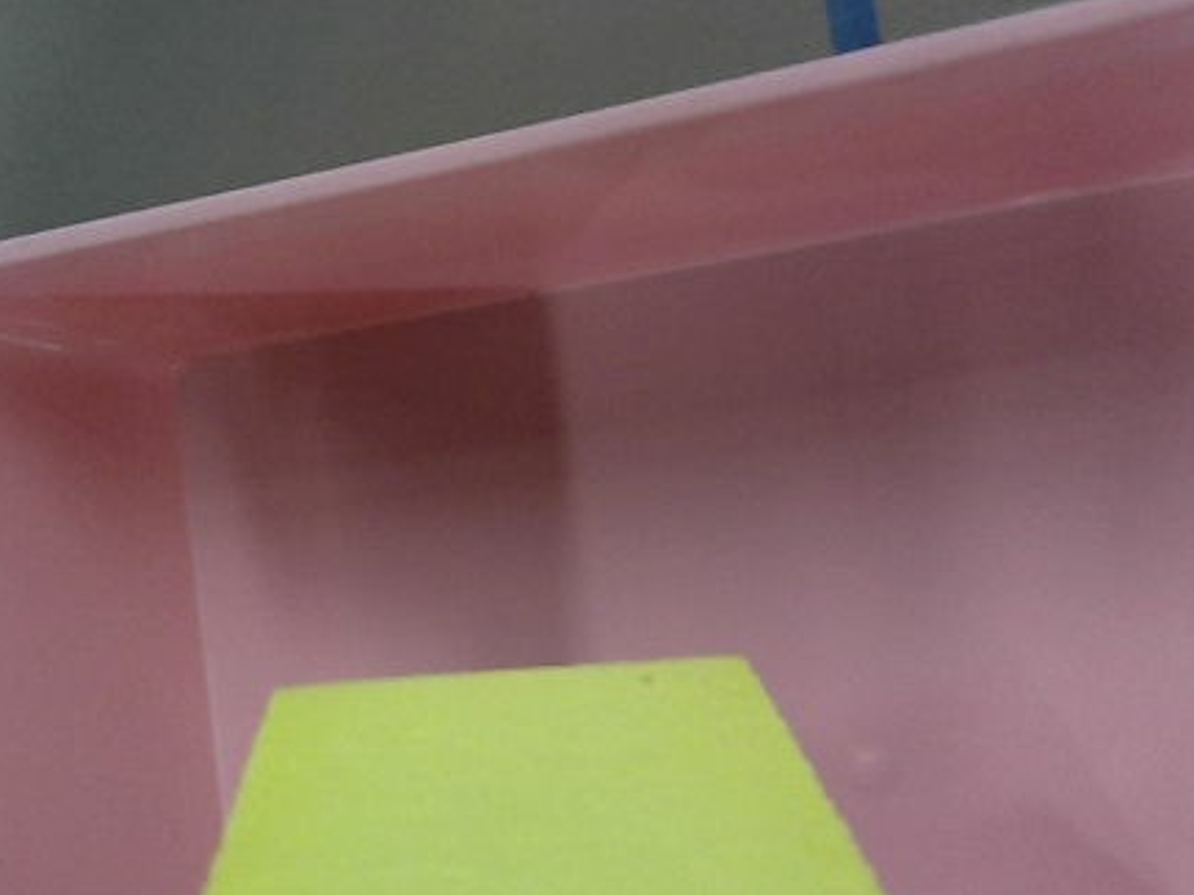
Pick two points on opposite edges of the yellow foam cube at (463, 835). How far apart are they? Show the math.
Real size ≈ 4.9 cm
Edges: (228, 835), (852, 835)
Size in pixels = 852 - 228 = 624 px
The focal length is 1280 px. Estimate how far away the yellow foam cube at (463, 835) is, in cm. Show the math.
Distance = focal length × real size / size in pixels = 1280 × 4.9 / 624 = 10.1 cm
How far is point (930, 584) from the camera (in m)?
0.25
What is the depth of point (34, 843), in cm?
23.7
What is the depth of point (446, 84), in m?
0.30
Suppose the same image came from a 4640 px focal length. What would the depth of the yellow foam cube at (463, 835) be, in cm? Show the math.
Distance = focal length × real size / size in pixels = 4640 × 4.9 / 624 = 36.4 cm
